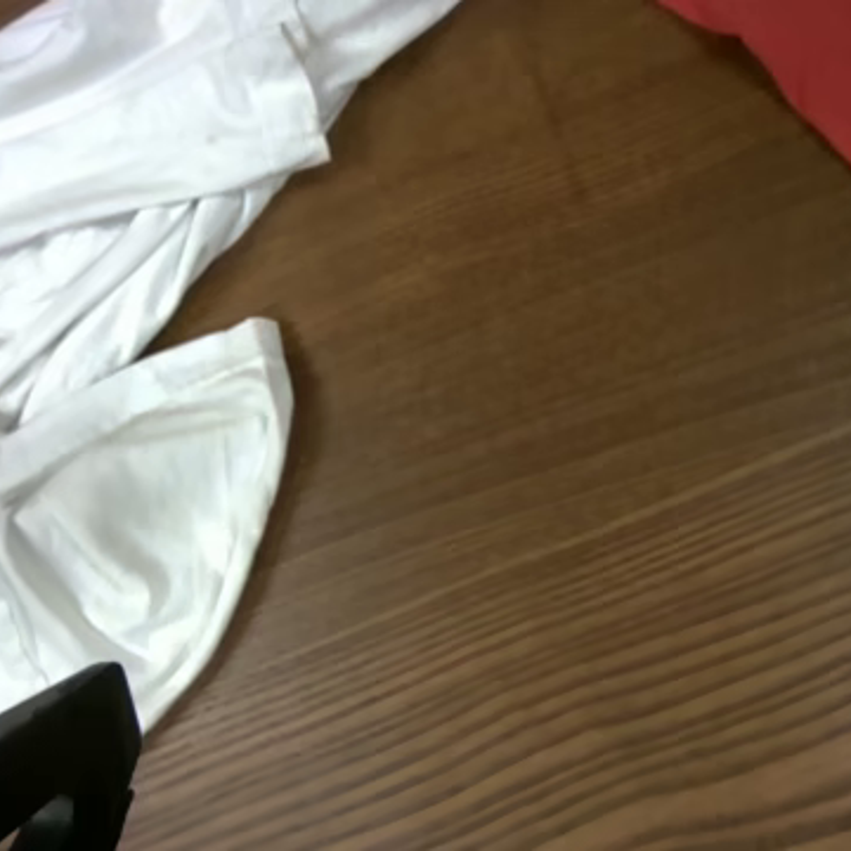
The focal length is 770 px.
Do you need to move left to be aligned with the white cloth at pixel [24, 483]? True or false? True.
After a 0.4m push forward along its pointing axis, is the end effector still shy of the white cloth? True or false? False.
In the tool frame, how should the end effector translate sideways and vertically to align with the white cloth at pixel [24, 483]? Left by 0.218m, down by 0.091m.
